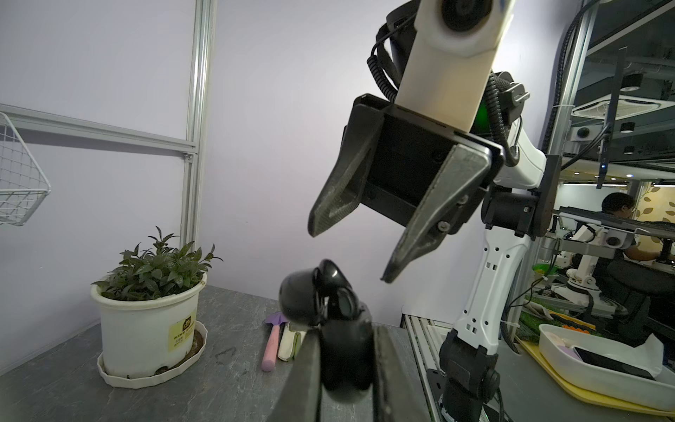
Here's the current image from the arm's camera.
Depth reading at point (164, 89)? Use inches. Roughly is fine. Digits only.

24

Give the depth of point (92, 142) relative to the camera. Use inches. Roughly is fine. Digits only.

19

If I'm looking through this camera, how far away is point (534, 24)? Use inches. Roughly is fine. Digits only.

25

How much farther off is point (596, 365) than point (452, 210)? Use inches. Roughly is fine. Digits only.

15

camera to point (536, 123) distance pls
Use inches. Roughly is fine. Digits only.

26

